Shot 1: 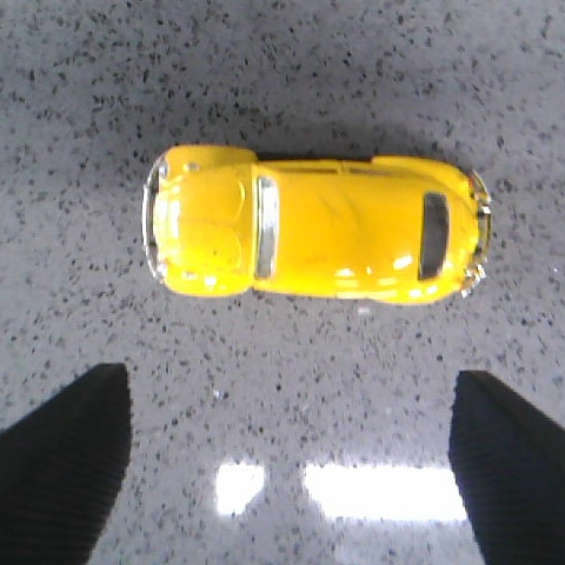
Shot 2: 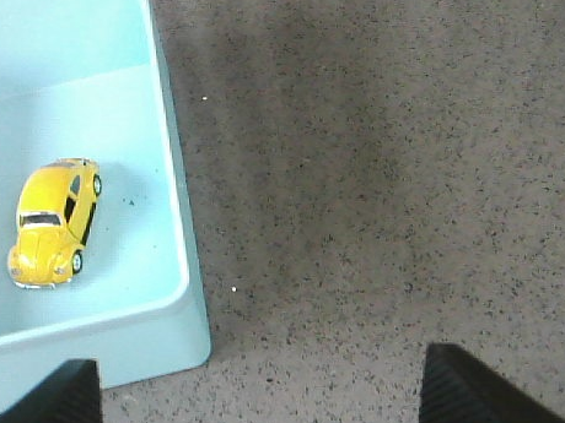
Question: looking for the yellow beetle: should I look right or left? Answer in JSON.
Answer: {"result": "left"}

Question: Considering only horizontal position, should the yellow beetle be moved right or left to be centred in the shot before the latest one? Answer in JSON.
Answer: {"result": "left"}

